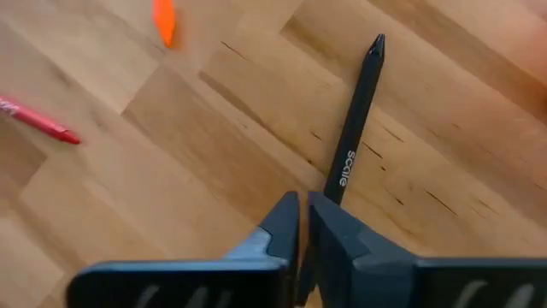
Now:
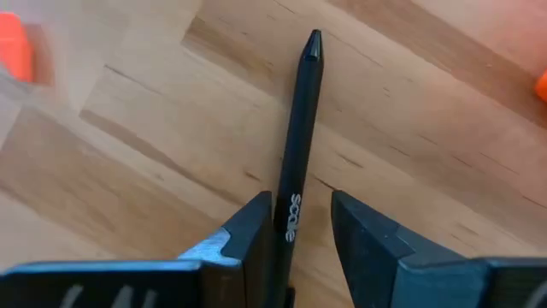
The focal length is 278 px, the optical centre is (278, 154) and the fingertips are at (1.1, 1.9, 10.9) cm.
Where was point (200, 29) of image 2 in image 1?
[293, 24]
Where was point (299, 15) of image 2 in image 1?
[369, 22]
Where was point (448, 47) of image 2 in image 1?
[483, 61]
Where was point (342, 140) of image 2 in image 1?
[390, 119]
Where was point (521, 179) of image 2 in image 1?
[533, 169]
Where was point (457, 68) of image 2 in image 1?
[489, 78]
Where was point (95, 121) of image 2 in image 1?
[207, 80]
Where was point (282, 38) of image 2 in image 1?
[353, 36]
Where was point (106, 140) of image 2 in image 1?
[212, 95]
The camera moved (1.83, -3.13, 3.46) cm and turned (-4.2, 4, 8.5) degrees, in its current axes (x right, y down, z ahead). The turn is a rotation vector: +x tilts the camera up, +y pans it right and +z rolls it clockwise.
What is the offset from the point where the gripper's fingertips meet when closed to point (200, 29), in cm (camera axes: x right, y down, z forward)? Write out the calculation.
In image 1: (293, 24)
Lens distortion: small
Corrected for the turn = (293, 24) rotated by (4.2, -4, -8.5) degrees = (252, -1)
Parallax in x = 252 - 200 = 52 px
Pixels from centre = 252 - 278 = -26 px
Depth = (focal length * move right - pixels from centre * move ahead) / parallax = (278 * 1.83 - (-26) * 3.46) / 52 = (508.74 - (-89.96)) / 52 = 598.7 / 52 = 11.5 cm
Right of the camera = (x - centre x) * depth / focal length = (200 - 278) * 11.5 / 278 = -3.2 cm
Down from the camera = (y - centre y) * depth / focal length = (29 - 154) * 11.5 / 278 = -5.2 cm
Offset = (right, down, depth) - fingertips = (-3.2, -5.2, 11.5) - (1.1, 1.9, 10.9) = (-4.3, -7.1, 0.6) cm
If I closed now, would that point be between the fingertips? no
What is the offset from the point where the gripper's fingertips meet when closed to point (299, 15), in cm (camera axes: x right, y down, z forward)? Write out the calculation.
In image 1: (369, 22)
Lens distortion: small
Corrected for the turn = (369, 22) rotated by (4.2, -4, -8.5) degrees = (329, -12)
Parallax in x = 329 - 299 = 30 px
Pixels from centre = 329 - 278 = 51 px
Depth = (focal length * move right - pixels from centre * move ahead) / parallax = (278 * 1.83 - 51 * 3.46) / 30 = (508.74 - 176.46) / 30 = 332.28 / 30 = 11.1 cm
Right of the camera = (x - centre x) * depth / focal length = (299 - 278) * 11.1 / 278 = 0.8 cm
Down from the camera = (y - centre y) * depth / focal length = (15 - 154) * 11.1 / 278 = -5.5 cm
Offset = (right, down, depth) - fingertips = (0.8, -5.5, 11.1) - (1.1, 1.9, 10.9) = (-0.3, -7.4, 0.2) cm
If I closed now, would that point be between the fingertips? no
